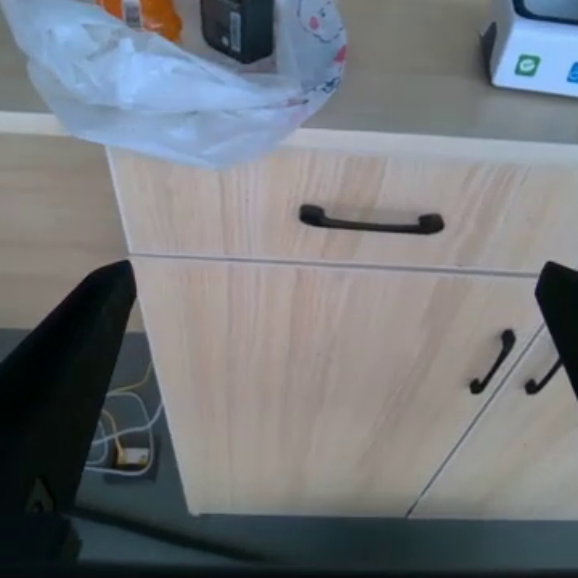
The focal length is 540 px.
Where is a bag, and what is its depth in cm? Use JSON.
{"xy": [146, 95], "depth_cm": 31.6}
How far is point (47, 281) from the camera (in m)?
1.19
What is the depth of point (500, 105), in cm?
44.4
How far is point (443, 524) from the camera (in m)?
1.12
